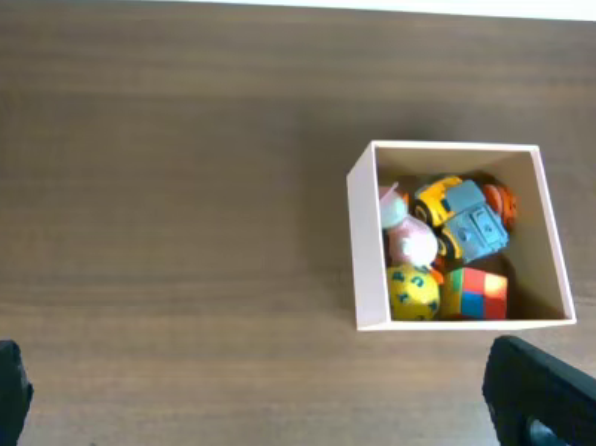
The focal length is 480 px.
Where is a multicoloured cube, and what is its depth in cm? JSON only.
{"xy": [473, 289], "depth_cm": 50.9}
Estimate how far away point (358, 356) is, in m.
0.53
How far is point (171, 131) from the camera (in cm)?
60.2
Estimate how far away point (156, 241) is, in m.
0.55
